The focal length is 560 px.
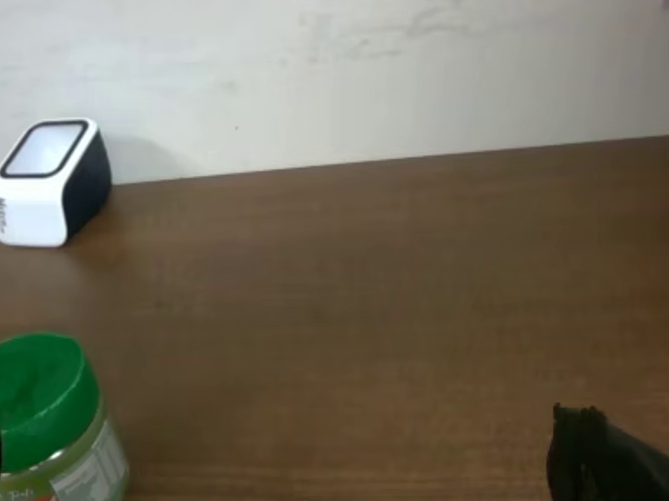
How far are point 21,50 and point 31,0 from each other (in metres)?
0.054

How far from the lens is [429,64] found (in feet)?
1.887

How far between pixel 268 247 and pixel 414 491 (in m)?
0.255

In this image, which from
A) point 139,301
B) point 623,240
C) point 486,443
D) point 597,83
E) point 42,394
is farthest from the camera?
point 597,83

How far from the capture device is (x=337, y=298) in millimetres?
418

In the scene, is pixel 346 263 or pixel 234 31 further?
pixel 234 31

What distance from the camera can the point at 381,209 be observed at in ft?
1.742

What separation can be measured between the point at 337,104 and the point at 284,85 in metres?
0.060

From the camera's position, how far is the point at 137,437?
12.30 inches

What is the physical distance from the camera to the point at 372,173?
60.0 cm

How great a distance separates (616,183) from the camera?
544 mm

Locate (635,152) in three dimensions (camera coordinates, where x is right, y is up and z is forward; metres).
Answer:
(0.297, 0.098, 0.600)

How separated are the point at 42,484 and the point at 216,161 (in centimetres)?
44.0

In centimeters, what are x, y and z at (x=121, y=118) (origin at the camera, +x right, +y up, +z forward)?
(-23.2, 14.5, 58.5)

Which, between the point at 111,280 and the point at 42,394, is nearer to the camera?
the point at 42,394

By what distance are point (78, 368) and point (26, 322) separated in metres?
0.213

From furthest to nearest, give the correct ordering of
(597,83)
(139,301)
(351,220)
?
(597,83)
(351,220)
(139,301)

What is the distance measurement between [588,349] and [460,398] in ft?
0.295

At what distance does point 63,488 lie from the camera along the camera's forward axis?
23.4cm

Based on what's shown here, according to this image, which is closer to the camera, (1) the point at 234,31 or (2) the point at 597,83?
(1) the point at 234,31

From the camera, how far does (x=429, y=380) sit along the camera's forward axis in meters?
0.344

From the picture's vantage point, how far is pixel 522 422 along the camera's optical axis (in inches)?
12.38

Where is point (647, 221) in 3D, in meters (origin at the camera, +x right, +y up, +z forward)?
(0.248, 0.024, 0.485)
